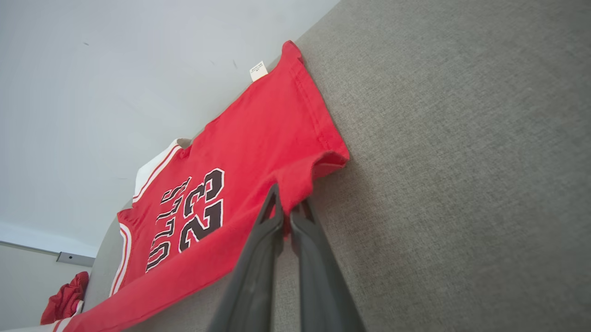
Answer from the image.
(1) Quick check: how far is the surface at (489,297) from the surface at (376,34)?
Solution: 21.8 centimetres
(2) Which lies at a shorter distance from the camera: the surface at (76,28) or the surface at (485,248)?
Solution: The surface at (485,248)
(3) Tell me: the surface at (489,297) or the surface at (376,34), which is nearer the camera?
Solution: The surface at (489,297)
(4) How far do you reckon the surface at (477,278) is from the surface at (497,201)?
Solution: 3.9 centimetres
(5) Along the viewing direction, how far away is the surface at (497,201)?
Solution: 11.0 centimetres
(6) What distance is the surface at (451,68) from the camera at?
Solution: 14.8 centimetres
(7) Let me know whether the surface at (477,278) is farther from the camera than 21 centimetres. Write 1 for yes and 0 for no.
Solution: 0
